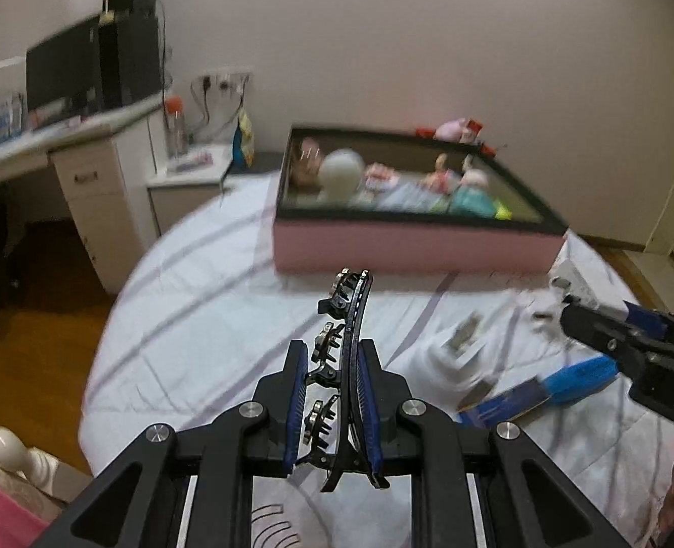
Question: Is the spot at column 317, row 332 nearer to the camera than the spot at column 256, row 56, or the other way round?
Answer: The spot at column 317, row 332

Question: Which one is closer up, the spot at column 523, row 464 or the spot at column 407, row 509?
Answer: The spot at column 523, row 464

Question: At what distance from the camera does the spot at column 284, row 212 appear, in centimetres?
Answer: 21.6 cm

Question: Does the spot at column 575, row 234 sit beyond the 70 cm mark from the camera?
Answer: Yes

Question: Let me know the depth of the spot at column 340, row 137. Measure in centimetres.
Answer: 39.4 cm

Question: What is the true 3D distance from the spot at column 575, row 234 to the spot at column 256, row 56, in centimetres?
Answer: 227.4 cm

